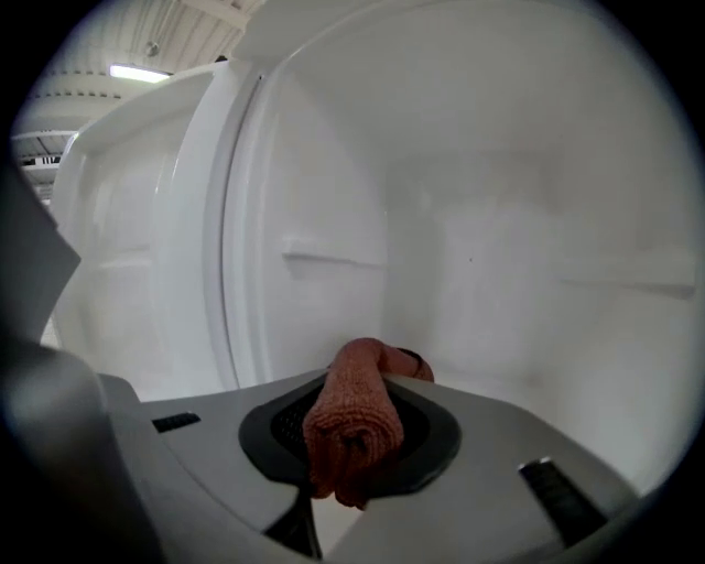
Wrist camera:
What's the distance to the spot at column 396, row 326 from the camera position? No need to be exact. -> 20 cm.
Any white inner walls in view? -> Yes
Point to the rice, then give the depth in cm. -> The camera can't see the rice from here.
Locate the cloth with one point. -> column 356, row 424
